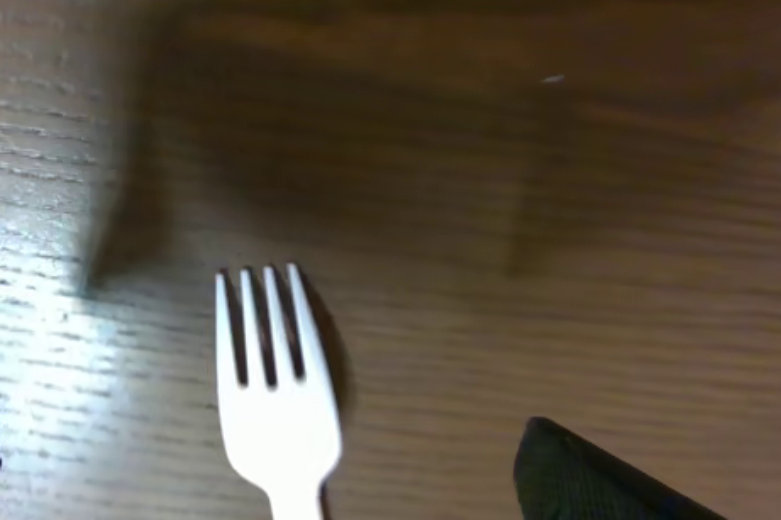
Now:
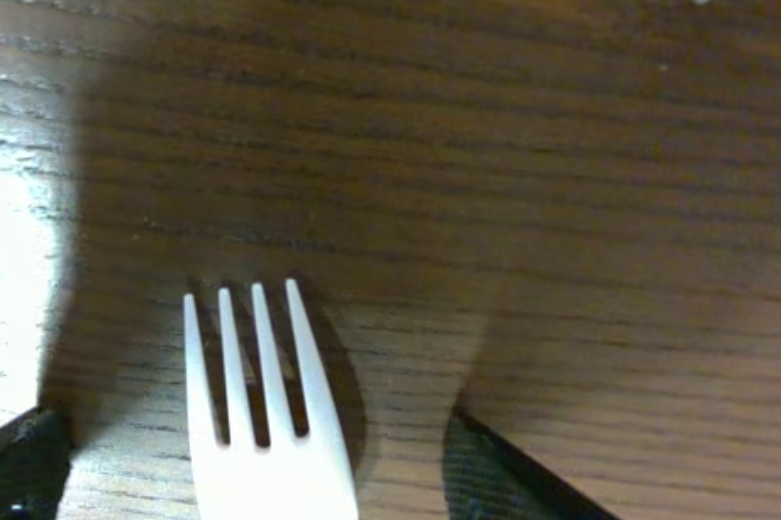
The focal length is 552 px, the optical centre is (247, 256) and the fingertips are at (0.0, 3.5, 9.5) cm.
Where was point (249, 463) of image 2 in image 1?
[263, 399]
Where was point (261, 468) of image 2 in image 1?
[271, 403]
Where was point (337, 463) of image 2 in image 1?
[327, 400]
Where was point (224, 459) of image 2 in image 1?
[245, 397]
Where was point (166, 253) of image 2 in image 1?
[203, 244]
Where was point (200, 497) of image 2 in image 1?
[225, 431]
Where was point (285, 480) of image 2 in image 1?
[288, 413]
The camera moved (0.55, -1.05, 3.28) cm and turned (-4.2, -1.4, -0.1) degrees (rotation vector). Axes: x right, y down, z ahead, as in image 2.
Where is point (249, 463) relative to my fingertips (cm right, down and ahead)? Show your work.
In image 1: (263, 399)
Lens distortion: small
Corrected for the turn = (263, 399) rotated by (4.2, 1.4, 0.1) degrees = (276, 357)
Parallax in y = 357 - 463 = -106 px
Pixels from centre = 357 - 256 = 101 px
Depth = (focal length * move down - pixels from centre * move ahead) / parallax = (552 * (-1.05) - 101 * 3.28) / (-106) = (-579.6 - 331.28) / (-106) = -910.88 / (-106) = 8.6 cm
Right of the camera = (x - centre x) * depth / focal length = (249 - 247) * 8.6 / 552 = 0.0 cm
Down from the camera = (y - centre y) * depth / focal length = (463 - 256) * 8.6 / 552 = 3.2 cm
Offset = (right, down, depth) - fingertips = (0.0, 3.2, 8.6) - (0.0, 3.5, 9.5) = (0.0, -0.3, -0.9) cm
Is that point where the fingertips would close? yes
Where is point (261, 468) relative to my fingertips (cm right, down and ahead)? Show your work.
In image 1: (271, 403)
Lens distortion: small
Corrected for the turn = (271, 403) rotated by (4.2, 1.4, 0.1) degrees = (284, 361)
Parallax in y = 361 - 468 = -107 px
Pixels from centre = 361 - 256 = 105 px
Depth = (focal length * move down - pixels from centre * move ahead) / parallax = (552 * (-1.05) - 105 * 3.28) / (-107) = (-579.6 - 344.4) / (-107) = -924 / (-107) = 8.6 cm
Right of the camera = (x - centre x) * depth / focal length = (261 - 247) * 8.6 / 552 = 0.2 cm
Down from the camera = (y - centre y) * depth / focal length = (468 - 256) * 8.6 / 552 = 3.3 cm
Offset = (right, down, depth) - fingertips = (0.2, 3.3, 8.6) - (0.0, 3.5, 9.5) = (0.2, -0.2, -0.9) cm
Is that point where the fingertips would close? yes
